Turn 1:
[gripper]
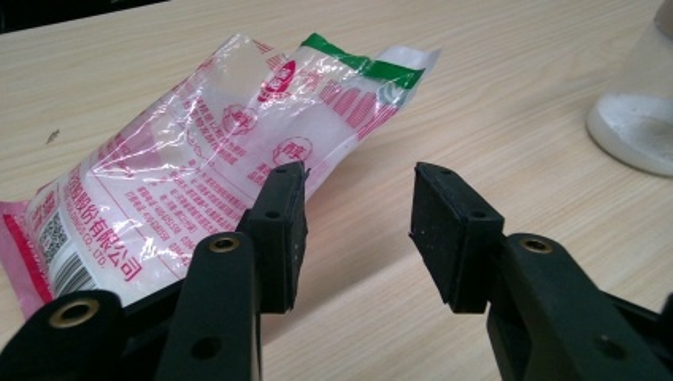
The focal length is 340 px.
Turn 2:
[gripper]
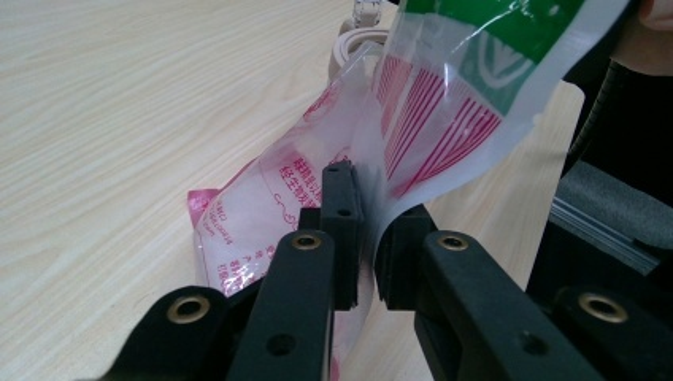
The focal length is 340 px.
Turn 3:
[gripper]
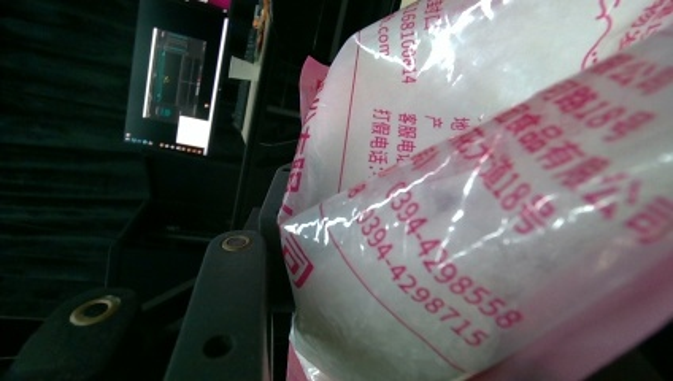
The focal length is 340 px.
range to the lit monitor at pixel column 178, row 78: 59 inches
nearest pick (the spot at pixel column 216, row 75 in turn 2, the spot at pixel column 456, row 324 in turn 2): the spot at pixel column 456, row 324 in turn 2
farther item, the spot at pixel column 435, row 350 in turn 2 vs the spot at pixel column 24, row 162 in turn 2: the spot at pixel column 24, row 162 in turn 2
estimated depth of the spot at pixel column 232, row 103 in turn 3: 64 inches
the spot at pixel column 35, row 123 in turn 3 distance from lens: 65 inches
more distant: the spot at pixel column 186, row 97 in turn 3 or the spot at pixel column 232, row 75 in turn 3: the spot at pixel column 186, row 97 in turn 3
